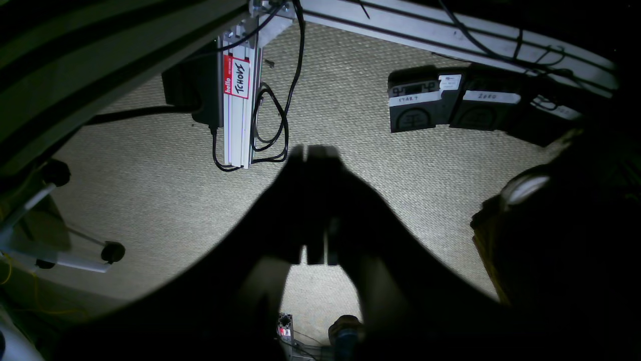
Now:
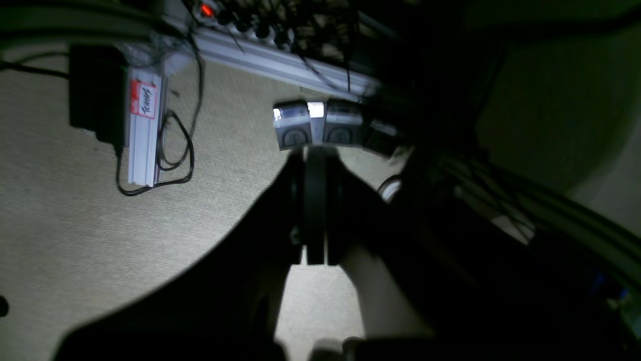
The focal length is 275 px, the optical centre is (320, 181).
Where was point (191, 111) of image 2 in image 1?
[286, 84]
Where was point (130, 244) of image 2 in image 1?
[229, 212]
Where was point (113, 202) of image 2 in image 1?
[212, 174]
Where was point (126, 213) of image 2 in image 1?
[223, 185]
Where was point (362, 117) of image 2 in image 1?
[520, 94]
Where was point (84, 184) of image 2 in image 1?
[185, 157]
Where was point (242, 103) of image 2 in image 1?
[349, 72]
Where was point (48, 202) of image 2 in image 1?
[156, 170]
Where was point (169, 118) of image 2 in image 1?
[263, 93]
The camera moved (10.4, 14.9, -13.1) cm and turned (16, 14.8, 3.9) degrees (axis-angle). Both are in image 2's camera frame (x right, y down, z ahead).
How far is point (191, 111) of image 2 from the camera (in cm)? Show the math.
In image 1: (286, 84)
Lens distortion: small
Corrected for the turn = (286, 84) rotated by (-16, -14.8, -3.9) degrees = (209, 166)
Shift in y = 166 − 111 = 55 px
Pixels from centre = 166 − 181 = -15 px
Depth = (focal length × move down − pixels from centre × move ahead) / shift = (275 × 14.9 − (-15) × (-13.1)) / 55 = (4097.5 − 196.5) / 55 = 3901 / 55 = 70.9 cm
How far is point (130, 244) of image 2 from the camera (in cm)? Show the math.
In image 1: (229, 212)
Lens distortion: small
Corrected for the turn = (229, 212) rotated by (-16, -14.8, -3.9) degrees = (134, 316)
Shift in y = 316 − 244 = 72 px
Pixels from centre = 316 − 181 = 135 px
Depth = (focal length × move down − pixels from centre × move ahead) / shift = (275 × 14.9 − 135 × (-13.1)) / 72 = (4097.5 − (-1768.5)) / 72 = 5866 / 72 = 81.5 cm
